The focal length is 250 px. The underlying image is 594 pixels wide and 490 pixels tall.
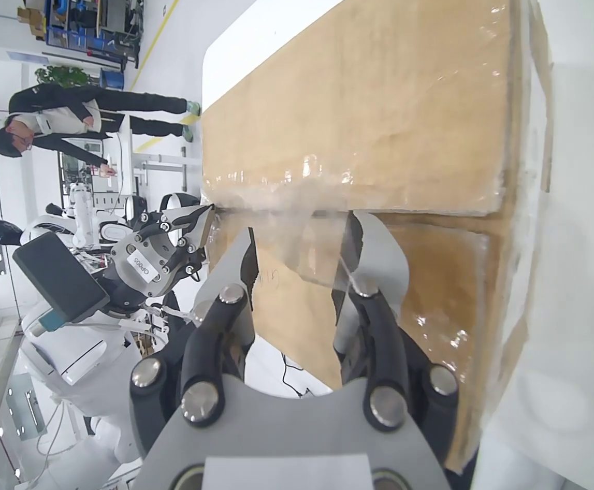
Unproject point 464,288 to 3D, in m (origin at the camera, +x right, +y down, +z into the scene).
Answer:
(0.073, 0.020, 0.106)

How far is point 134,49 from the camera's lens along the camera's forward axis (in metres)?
3.85

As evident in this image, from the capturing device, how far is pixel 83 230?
1.73 metres

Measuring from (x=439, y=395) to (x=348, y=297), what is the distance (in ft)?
0.12

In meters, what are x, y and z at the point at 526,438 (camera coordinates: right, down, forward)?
(0.211, 0.179, 0.208)

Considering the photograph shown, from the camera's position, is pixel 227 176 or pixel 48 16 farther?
pixel 48 16

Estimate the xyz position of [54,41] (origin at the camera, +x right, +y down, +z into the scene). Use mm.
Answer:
(-4099, -3425, 3618)

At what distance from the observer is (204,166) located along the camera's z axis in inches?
12.03

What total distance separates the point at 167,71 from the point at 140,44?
1.85m

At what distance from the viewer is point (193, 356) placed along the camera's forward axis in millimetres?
68

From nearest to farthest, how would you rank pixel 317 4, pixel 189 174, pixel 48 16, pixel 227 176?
pixel 227 176 < pixel 317 4 < pixel 189 174 < pixel 48 16

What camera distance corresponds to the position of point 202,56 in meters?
2.07

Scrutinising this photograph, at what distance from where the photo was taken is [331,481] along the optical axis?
5.0 cm

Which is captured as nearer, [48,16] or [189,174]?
[189,174]

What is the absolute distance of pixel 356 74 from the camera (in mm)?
123

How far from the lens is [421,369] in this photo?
0.07 m

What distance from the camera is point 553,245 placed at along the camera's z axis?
185 mm

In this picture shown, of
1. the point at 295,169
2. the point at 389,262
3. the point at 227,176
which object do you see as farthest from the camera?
the point at 227,176

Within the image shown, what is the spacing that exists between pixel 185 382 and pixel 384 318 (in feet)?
0.19

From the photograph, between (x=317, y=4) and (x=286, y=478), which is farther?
(x=317, y=4)

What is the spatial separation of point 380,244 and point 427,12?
0.339 ft

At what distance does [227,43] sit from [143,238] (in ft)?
1.81
